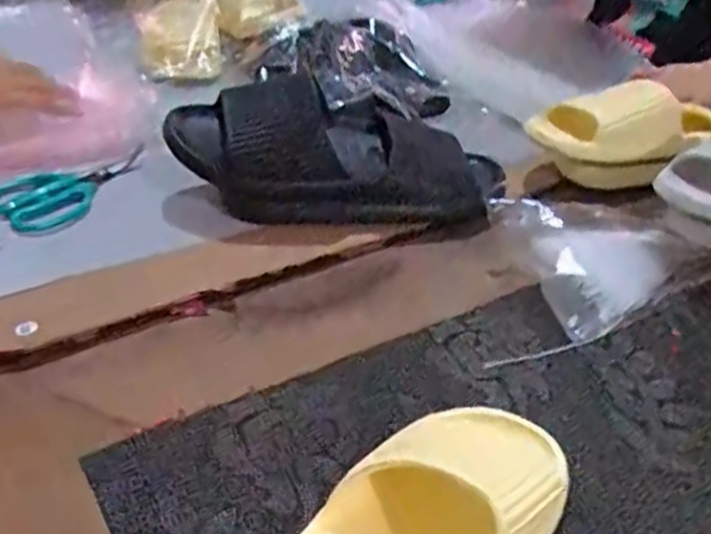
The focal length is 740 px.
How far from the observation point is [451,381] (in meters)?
0.524

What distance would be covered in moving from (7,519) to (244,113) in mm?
382

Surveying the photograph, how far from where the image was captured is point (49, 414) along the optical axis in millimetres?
532

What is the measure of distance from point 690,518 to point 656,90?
0.412m

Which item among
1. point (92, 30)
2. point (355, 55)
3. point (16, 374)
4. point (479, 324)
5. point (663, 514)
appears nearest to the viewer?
point (663, 514)

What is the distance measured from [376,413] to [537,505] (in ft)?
0.457

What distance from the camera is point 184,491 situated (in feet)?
1.405

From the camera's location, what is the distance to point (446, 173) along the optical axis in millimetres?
663

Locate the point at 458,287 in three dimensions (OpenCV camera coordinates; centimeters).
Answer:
(8.9, 1.8, 63.8)

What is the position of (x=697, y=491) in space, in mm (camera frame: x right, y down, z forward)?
(215, 141, 465)

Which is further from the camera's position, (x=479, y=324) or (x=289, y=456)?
(x=479, y=324)

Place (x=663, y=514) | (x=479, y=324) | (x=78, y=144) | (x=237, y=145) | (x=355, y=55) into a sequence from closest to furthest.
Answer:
1. (x=663, y=514)
2. (x=479, y=324)
3. (x=237, y=145)
4. (x=78, y=144)
5. (x=355, y=55)

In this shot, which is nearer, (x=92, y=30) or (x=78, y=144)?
(x=78, y=144)

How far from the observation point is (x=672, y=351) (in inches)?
22.22

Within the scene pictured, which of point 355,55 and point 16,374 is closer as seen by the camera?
point 16,374

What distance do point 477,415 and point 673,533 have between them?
13.3 cm

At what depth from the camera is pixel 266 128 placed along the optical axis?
2.229 feet

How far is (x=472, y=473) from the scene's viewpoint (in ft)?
1.235

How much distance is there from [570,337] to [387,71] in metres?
0.444

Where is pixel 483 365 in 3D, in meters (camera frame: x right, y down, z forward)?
(0.093, 0.071, 0.538)

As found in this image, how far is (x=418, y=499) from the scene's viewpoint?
0.367 meters

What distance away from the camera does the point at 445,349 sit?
0.546 meters

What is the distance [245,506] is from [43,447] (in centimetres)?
19.6
